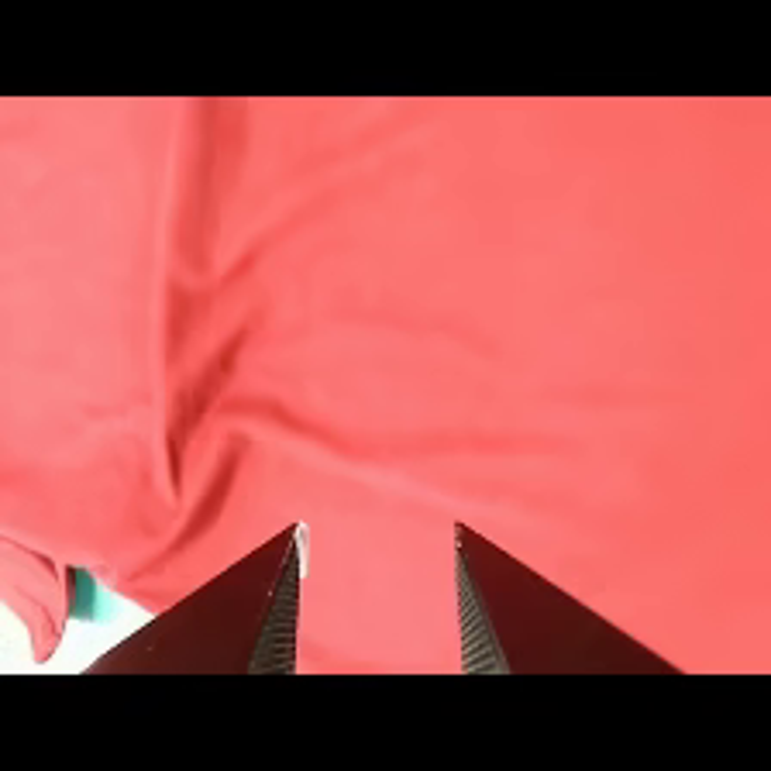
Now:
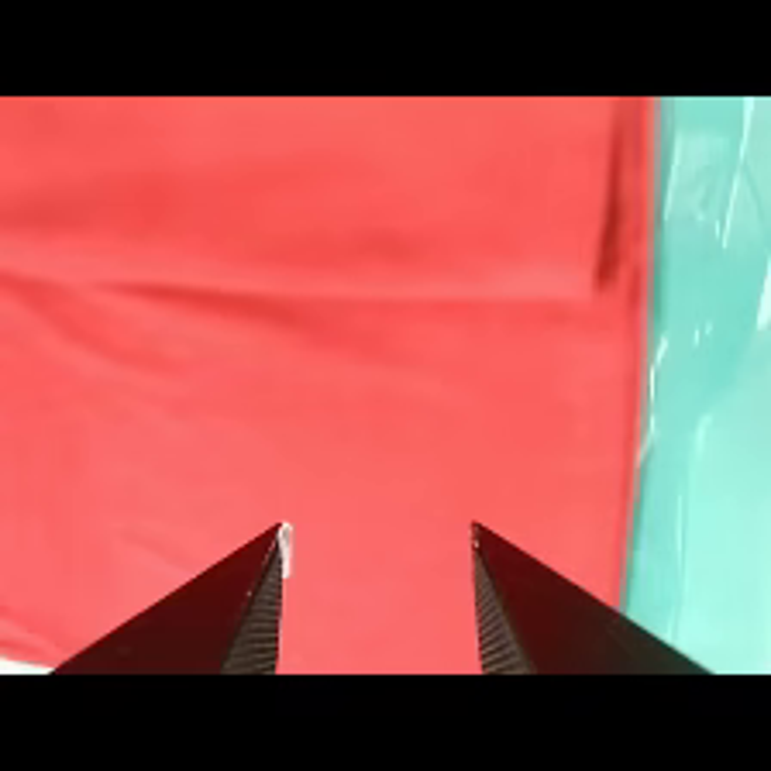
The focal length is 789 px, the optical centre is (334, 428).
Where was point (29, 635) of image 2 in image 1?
hidden
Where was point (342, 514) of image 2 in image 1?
hidden
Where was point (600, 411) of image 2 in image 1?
out of view
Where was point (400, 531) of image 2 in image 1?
hidden
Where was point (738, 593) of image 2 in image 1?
out of view
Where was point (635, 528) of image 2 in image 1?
out of view
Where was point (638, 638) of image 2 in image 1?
on the gripper
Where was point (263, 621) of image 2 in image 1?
on the gripper
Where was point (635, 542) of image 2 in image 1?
out of view
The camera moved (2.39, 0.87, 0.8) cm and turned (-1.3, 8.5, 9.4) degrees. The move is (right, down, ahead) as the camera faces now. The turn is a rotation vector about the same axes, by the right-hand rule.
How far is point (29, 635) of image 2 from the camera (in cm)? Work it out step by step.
Same point in image 1: hidden, so can't triangulate
Depth ≈ 42.7 cm
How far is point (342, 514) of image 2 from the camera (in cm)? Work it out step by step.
Same point in image 1: hidden, so can't triangulate
Depth ≈ 33.6 cm
